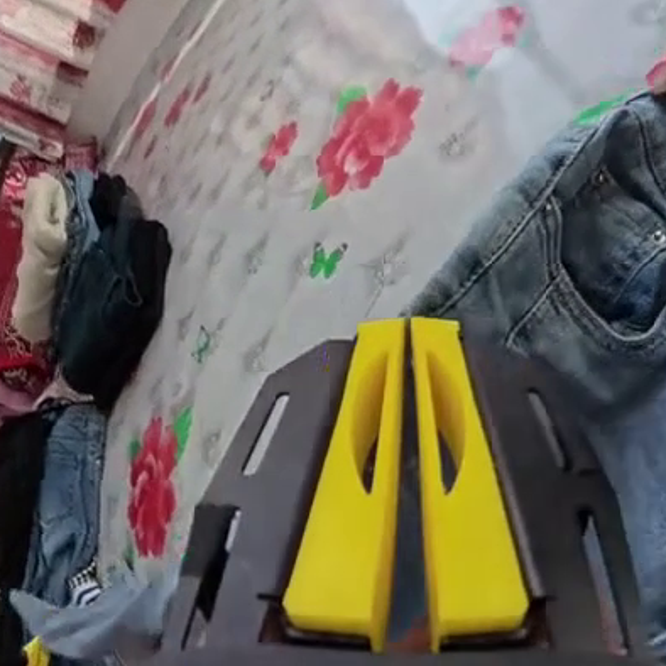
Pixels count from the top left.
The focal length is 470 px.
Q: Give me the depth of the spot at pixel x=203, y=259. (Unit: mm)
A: 774 millimetres, roughly.
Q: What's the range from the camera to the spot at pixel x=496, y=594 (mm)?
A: Roughly 59 millimetres.
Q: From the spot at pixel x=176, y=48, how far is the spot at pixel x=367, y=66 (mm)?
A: Estimated: 1468 millimetres.
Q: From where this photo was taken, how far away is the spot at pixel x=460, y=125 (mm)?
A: 412 millimetres.
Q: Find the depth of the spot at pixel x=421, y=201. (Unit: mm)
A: The camera is 422 millimetres from the spot at pixel x=421, y=201.
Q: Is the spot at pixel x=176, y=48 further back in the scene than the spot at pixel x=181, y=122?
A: yep
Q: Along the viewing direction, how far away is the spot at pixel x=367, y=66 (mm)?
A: The spot at pixel x=367, y=66 sits about 566 millimetres away.
